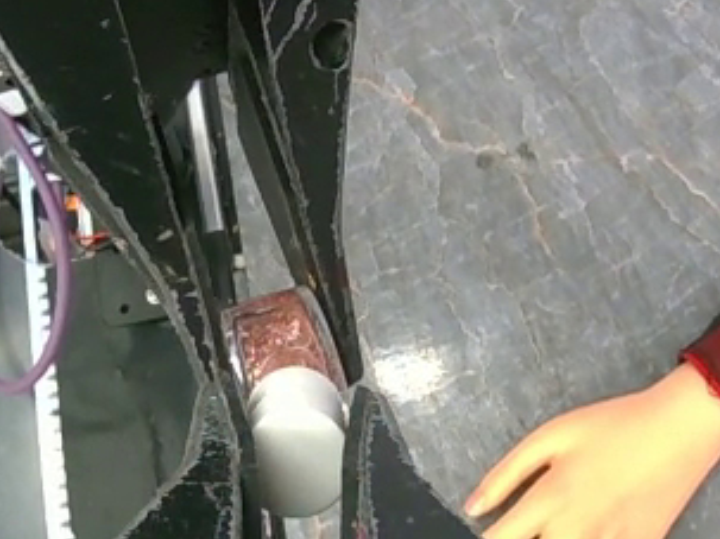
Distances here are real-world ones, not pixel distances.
Question: What's the straight distance from the spot at (512, 250) over to the spot at (319, 416)?
Answer: roughly 17.6 inches

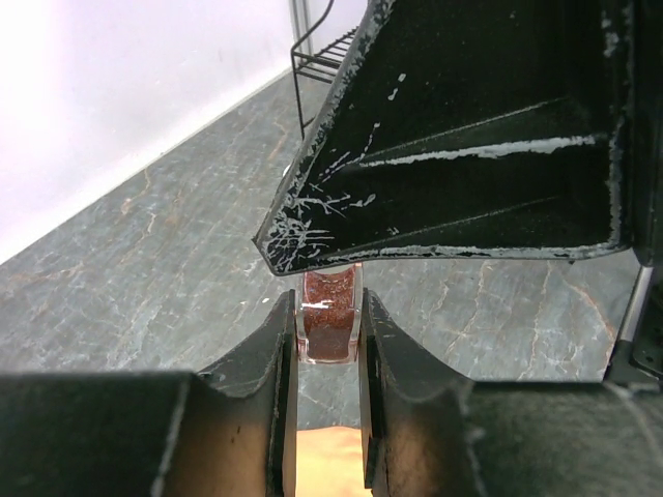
Question: What's the straight distance from the spot at (490, 151) over to the spot at (544, 278)?
Answer: roughly 18.5 inches

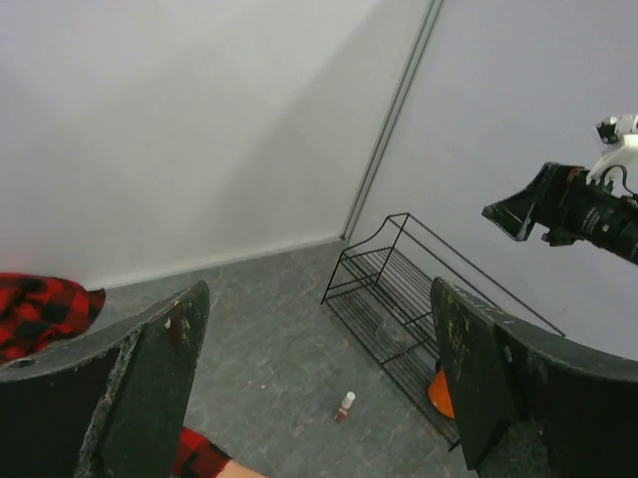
Question: What's the straight distance from the spot at (35, 228) over to the spot at (293, 173)?
Answer: roughly 22.0 inches

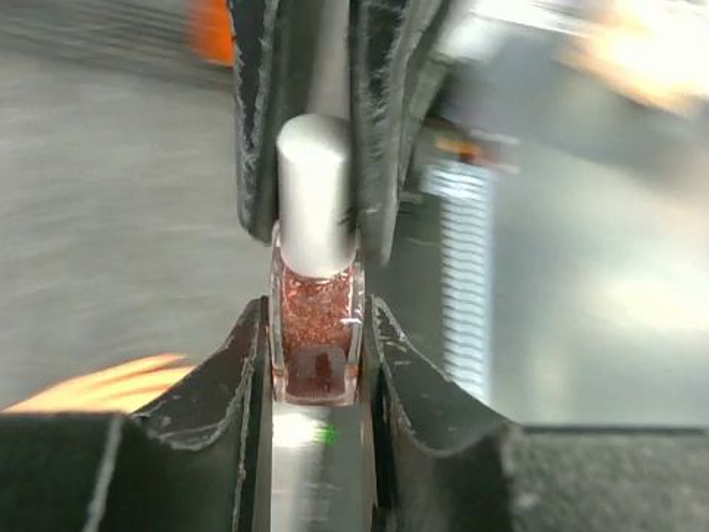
Question: What's the straight distance from the spot at (571, 97) over to the spot at (113, 363)?
Answer: roughly 24.3 inches

